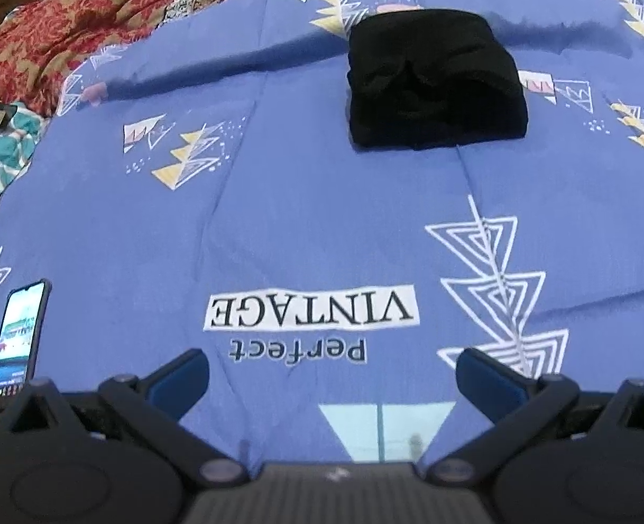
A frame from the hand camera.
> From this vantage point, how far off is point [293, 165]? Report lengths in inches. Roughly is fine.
16 inches
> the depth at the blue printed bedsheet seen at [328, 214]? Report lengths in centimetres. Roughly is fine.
36 centimetres
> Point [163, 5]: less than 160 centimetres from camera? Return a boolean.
true
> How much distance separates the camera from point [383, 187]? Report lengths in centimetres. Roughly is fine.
37 centimetres
